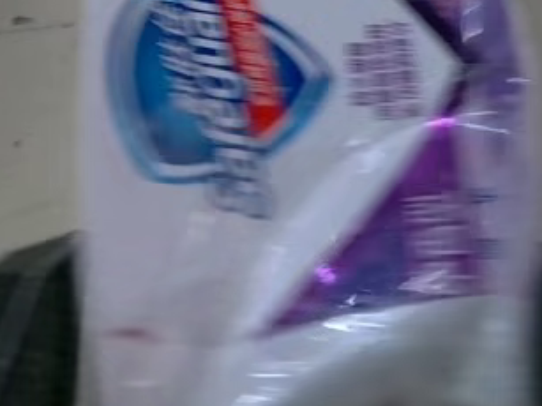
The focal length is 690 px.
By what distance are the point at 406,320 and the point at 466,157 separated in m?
0.023

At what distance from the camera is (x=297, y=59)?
0.094 m

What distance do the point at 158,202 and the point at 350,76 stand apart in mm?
31

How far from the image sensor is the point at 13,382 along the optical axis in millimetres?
66

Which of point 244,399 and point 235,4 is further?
point 235,4

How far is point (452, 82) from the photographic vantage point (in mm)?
93

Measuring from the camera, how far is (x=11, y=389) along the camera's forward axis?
0.066m

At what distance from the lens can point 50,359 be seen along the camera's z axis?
0.079 metres

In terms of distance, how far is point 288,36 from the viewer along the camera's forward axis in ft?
0.311

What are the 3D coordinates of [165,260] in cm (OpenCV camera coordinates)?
(-1.3, 0.7, 8.1)

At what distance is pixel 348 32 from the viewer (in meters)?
0.096

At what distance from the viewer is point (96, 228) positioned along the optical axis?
81 millimetres

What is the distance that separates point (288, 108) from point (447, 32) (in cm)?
2.6

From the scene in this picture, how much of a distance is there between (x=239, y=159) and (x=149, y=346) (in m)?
0.026

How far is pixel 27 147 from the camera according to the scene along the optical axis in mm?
130

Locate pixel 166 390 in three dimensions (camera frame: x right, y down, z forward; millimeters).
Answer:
(-11, 21, 75)

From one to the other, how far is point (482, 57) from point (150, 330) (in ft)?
0.189

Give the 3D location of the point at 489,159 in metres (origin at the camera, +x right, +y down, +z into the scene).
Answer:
(0.027, -0.005, 0.087)

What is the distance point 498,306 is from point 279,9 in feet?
0.160
